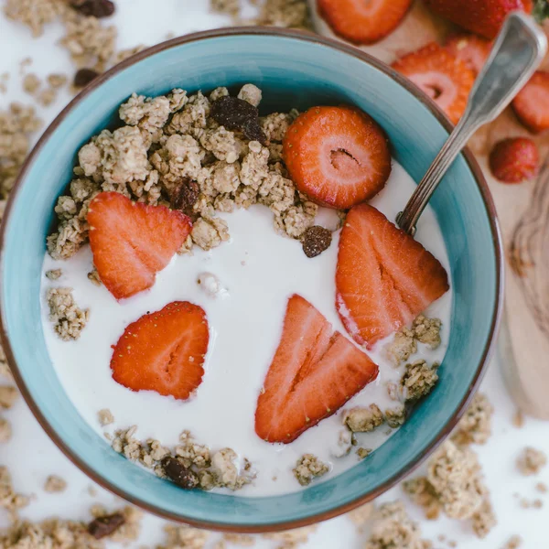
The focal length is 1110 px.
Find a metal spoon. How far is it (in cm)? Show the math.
Position in the image: (484, 102)
Opposite edges: (402, 228), (533, 21)
Size in pixels = sqrt((533 - 402)^2 + (228 - 21)^2) = 245 px
Physical size: about 6.4 cm
Distance from the camera = focal length * physical size / size in pixels = 1110 * 6.4 / 245 = 29.0 cm
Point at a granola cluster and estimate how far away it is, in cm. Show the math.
Position in the image: (183, 163)
Opposite edges: (75, 176), (282, 163)
Size in pixels = sqrt((282 - 75)^2 + (176 - 163)^2) = 207 px
Physical size: about 6.1 cm
Distance from the camera = focal length * physical size / size in pixels = 1110 * 6.1 / 207 = 32.7 cm
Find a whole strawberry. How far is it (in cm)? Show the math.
Position in the image: (514, 160)
Opposite edges: (490, 167), (537, 152)
Size in pixels = sqrt((537 - 490)^2 + (167 - 152)^2) = 49 px
Physical size: about 1.6 cm
Distance from the camera = focal length * physical size / size in pixels = 1110 * 1.6 / 49 = 36.2 cm
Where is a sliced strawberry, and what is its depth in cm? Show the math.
Position in the image: (308, 375)
Opposite edges: (275, 441), (330, 326)
Size in pixels = sqrt((330 - 275)^2 + (441 - 326)^2) = 127 px
Physical size: about 3.8 cm
Distance from the camera = focal length * physical size / size in pixels = 1110 * 3.8 / 127 = 33.2 cm
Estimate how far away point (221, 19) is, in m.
0.375
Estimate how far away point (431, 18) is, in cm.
37.1
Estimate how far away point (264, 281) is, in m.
0.332
